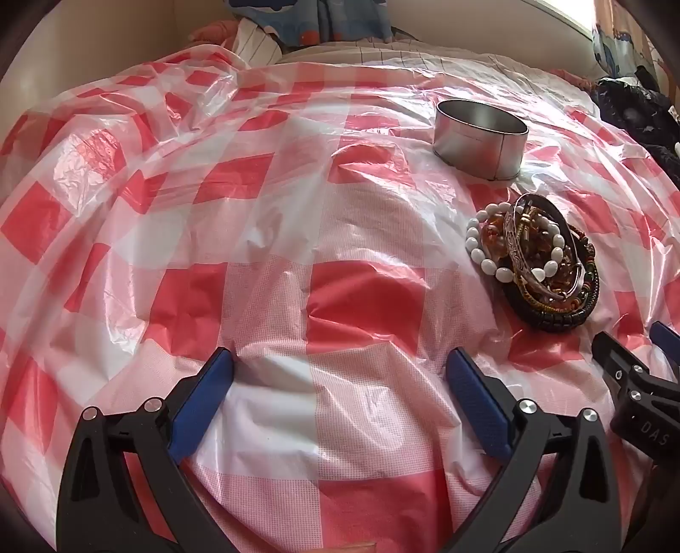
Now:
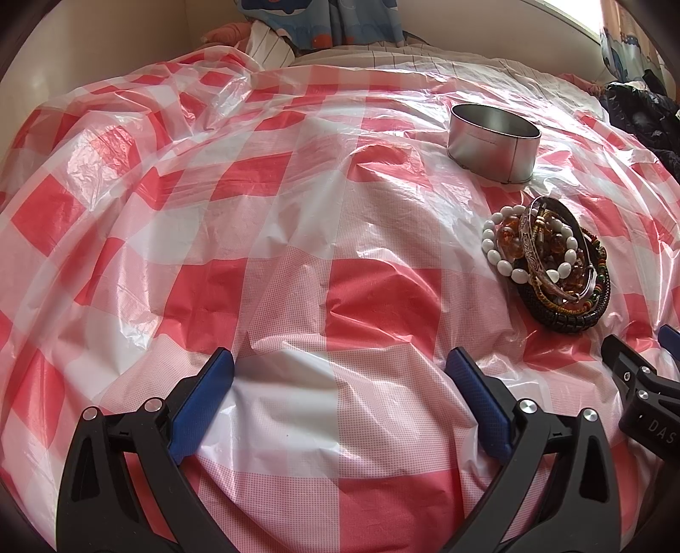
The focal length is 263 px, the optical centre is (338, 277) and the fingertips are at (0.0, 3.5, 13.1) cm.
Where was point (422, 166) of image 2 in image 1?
[406, 164]
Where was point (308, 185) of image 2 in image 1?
[289, 188]
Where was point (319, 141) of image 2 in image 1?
[301, 142]
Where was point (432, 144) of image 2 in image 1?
[417, 141]
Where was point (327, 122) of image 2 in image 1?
[310, 122]
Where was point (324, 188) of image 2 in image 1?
[305, 191]
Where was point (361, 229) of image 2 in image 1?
[341, 232]
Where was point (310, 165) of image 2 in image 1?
[291, 167]
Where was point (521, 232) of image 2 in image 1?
[506, 230]
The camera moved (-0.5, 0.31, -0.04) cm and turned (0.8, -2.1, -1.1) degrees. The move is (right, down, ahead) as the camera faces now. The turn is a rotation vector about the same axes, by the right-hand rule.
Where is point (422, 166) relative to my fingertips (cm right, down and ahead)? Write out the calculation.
Match in image 1: (406, 164)
Lens distortion: too large to triangulate
Estimated depth ≈ 18.9 cm
Right of the camera ≈ 6.7 cm
Down from the camera ≈ -8.9 cm
From the fingertips = (right, down, depth) − fingertips = (6.7, -8.9, 18.9) − (0.0, 3.5, 13.1) = (6.7, -12.4, 5.8) cm
If I closed now, would that point be between the fingertips? no
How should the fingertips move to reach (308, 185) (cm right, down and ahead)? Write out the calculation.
Match in image 1: (289, 188)
Lens distortion: small
Without the rotation = (289, 188) rotated by (-0.8, 2.1, 1.1) degrees = (301, 192)
Disparity in x = 301 − 308 = -7 px, too small to triangulate
Estimated depth ≈ 16.2 cm
Right of the camera ≈ -1.9 cm
Down from the camera ≈ -6.0 cm
From the fingertips = (right, down, depth) − fingertips = (-1.9, -6.0, 16.2) − (0.0, 3.5, 13.1) = (-1.9, -9.5, 3.1) cm
If I closed now, would that point be between the fingertips? no
